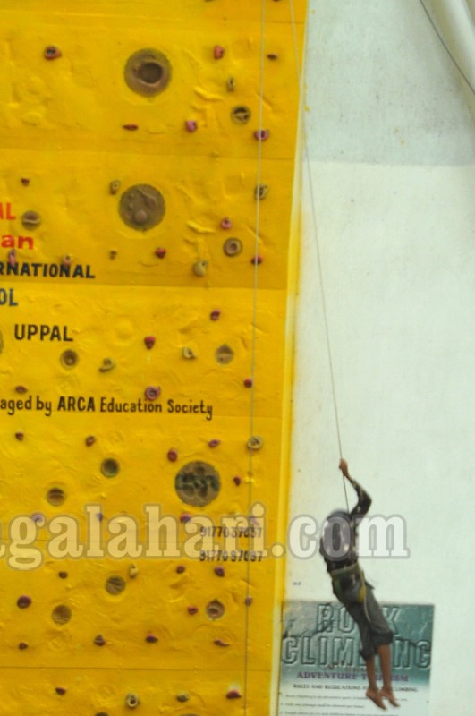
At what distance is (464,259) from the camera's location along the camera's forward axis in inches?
466

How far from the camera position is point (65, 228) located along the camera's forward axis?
10923 mm

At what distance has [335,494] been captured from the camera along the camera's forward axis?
462 inches

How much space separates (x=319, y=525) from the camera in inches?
461

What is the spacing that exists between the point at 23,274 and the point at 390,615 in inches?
141

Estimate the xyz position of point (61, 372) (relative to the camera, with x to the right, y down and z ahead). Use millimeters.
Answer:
(-1189, 99, 10963)

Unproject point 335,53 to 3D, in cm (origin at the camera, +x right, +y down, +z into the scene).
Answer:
(69, -216, 1172)

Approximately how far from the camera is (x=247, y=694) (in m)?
11.1

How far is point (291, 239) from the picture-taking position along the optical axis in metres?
11.5

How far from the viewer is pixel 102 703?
11.0 metres

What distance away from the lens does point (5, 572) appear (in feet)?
35.8

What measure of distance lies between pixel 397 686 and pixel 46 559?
2.75 meters

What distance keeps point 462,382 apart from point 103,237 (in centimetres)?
286

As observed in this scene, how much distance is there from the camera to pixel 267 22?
1102cm

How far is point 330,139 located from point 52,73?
2.10 metres

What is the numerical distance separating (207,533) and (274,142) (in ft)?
8.78

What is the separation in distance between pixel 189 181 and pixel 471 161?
220 centimetres

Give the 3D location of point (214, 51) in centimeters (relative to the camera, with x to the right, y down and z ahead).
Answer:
(-16, -204, 1097)
